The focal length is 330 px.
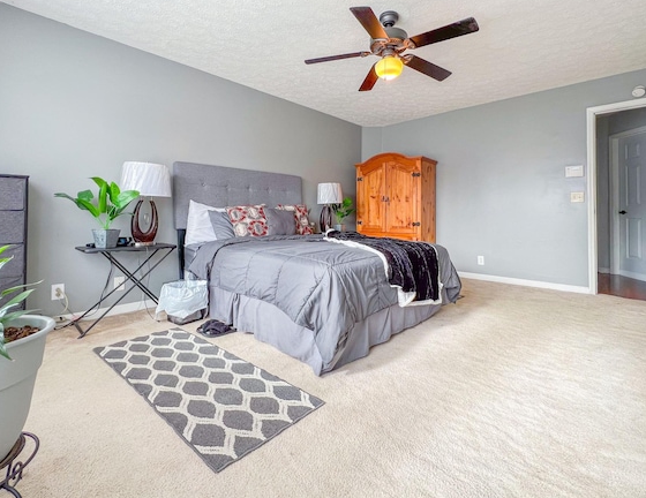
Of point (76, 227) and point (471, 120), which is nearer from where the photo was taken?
point (76, 227)

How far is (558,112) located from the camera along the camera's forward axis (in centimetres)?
393

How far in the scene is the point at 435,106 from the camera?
457 centimetres

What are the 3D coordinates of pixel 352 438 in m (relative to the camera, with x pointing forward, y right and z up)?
(1.36, 0.12, -0.77)

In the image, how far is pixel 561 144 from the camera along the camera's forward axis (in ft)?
12.9

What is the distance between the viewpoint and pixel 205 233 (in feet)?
10.4

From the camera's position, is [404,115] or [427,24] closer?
[427,24]

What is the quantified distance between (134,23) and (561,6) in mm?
3274

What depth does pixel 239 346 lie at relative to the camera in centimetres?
228

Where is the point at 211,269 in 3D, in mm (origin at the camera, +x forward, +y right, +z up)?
(2774, -949, -169)

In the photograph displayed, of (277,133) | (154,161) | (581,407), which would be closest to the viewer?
(581,407)

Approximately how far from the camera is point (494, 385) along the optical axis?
1.78 m

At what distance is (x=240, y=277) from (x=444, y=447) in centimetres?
165

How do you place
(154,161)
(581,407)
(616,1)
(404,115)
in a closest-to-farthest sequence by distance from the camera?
(581,407)
(616,1)
(154,161)
(404,115)

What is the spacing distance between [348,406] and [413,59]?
7.89 ft

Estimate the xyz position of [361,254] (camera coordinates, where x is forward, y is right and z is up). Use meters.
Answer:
(2.29, 0.27, -0.03)

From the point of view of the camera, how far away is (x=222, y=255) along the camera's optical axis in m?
2.68

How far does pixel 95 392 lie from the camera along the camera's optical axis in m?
1.68

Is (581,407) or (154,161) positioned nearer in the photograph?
(581,407)

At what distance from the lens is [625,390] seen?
1.74 meters

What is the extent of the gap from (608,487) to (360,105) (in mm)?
4368

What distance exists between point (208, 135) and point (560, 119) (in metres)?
4.14

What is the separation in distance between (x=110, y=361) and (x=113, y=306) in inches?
34.9
